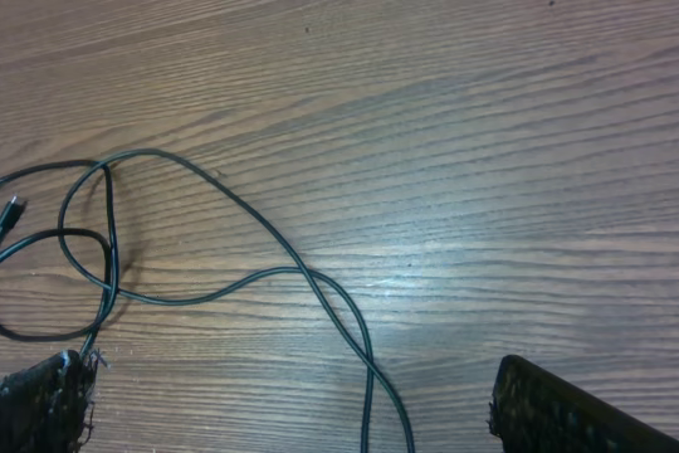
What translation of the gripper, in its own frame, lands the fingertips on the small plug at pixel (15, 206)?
24.9 centimeters left, then 6.2 centimeters down, then 25.5 centimeters forward.
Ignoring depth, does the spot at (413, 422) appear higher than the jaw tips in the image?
No.
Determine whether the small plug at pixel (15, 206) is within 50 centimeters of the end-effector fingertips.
Yes.
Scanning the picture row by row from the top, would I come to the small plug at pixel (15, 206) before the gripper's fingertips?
Yes.
